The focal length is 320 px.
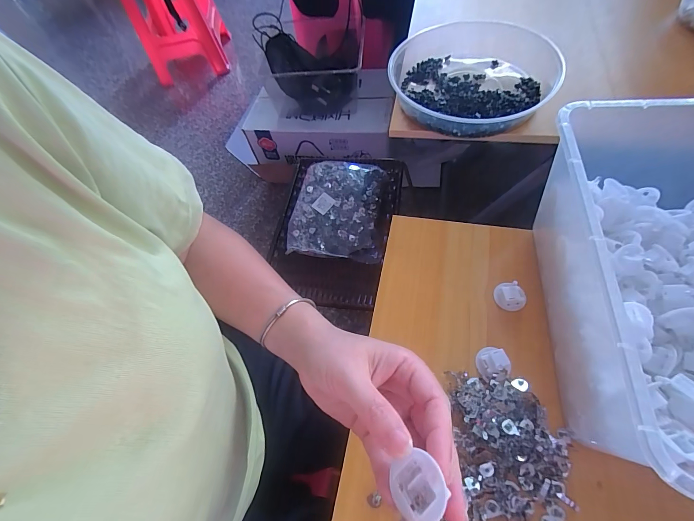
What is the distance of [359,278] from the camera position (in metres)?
0.602

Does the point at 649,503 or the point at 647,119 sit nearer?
the point at 649,503

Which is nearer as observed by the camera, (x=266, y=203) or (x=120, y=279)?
(x=120, y=279)

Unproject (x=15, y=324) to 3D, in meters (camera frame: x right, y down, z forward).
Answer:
(-0.160, 0.031, 0.155)

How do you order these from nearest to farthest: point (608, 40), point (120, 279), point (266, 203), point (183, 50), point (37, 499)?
point (37, 499)
point (120, 279)
point (608, 40)
point (266, 203)
point (183, 50)

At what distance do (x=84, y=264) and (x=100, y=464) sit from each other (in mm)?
107

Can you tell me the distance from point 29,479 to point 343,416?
167 millimetres

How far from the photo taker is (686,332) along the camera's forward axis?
284 millimetres

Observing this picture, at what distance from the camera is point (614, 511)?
0.263 meters

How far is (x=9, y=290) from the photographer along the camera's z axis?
0.508 feet

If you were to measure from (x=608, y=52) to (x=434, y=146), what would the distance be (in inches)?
22.81

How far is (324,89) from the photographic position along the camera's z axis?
1041 mm

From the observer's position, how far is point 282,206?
3.840 ft

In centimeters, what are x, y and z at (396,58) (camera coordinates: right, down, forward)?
(8.1, -32.9, 53.1)

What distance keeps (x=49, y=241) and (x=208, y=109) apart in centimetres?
190.0

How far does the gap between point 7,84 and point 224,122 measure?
1638 millimetres

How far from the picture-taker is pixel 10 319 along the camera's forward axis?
0.506 ft

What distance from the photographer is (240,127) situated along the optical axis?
1154 mm

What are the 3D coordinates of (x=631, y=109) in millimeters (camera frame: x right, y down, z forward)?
(266, -140, 302)

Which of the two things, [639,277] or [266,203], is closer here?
[639,277]

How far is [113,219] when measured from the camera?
20.7 centimetres

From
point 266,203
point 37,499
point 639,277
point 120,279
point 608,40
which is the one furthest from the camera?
point 266,203

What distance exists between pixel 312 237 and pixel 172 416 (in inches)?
18.17
